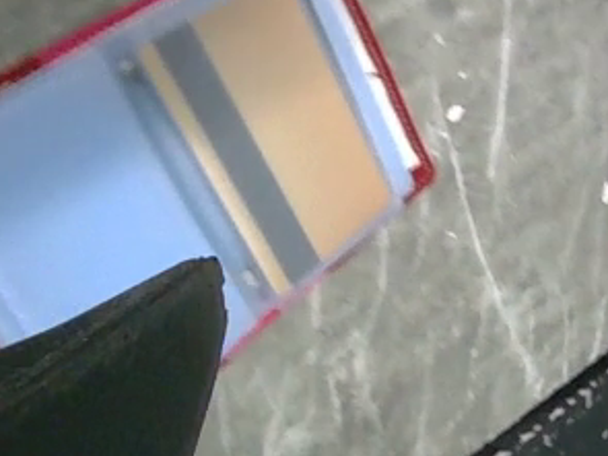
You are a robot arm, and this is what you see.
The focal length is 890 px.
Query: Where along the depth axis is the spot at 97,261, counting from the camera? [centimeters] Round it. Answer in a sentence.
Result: That's 25 centimetres.
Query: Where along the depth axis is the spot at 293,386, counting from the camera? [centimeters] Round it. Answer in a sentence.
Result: That's 30 centimetres.
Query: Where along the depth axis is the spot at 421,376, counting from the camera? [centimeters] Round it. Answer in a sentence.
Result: That's 34 centimetres.
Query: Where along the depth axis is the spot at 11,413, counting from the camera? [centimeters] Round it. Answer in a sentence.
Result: That's 9 centimetres.
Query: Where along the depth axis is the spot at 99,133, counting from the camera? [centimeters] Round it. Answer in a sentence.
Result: That's 25 centimetres.
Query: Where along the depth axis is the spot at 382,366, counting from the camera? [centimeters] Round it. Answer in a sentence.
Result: That's 33 centimetres.
